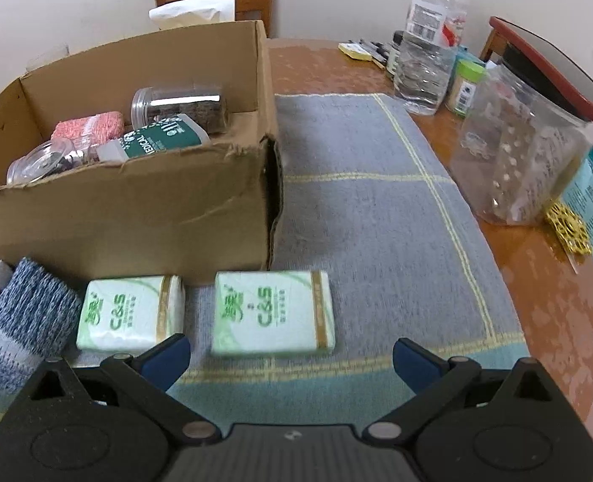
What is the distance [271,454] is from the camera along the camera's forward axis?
4.4cm

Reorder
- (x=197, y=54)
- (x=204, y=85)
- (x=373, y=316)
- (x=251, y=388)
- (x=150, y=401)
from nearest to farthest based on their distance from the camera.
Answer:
(x=150, y=401)
(x=251, y=388)
(x=373, y=316)
(x=197, y=54)
(x=204, y=85)

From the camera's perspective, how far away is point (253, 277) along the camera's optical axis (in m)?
0.171

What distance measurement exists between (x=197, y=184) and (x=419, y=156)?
0.791ft

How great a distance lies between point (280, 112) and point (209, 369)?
267 mm

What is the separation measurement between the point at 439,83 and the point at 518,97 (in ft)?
0.549

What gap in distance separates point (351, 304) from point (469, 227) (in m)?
0.129

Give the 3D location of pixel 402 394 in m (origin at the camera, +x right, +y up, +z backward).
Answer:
(0.059, -0.084, -0.153)

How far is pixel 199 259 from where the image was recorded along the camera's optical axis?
162 millimetres

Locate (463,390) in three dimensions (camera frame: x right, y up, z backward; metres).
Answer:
(0.044, -0.038, -0.067)

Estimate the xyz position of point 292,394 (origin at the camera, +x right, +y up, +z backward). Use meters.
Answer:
(-0.002, -0.081, -0.152)

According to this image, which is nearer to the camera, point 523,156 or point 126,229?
point 126,229

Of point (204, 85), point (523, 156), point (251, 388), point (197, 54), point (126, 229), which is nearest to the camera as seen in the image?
point (126, 229)

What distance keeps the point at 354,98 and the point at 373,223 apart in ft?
0.663

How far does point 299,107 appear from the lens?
1.088 feet

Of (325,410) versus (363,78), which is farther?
(363,78)

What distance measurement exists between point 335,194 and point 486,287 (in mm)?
136

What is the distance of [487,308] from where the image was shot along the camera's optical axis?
0.615 feet

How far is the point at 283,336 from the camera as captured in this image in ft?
0.502

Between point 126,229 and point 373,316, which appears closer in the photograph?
point 126,229

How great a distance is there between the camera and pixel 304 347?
15.2 cm

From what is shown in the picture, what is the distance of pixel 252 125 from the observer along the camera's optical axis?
0.303 m

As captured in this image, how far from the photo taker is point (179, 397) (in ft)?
0.478
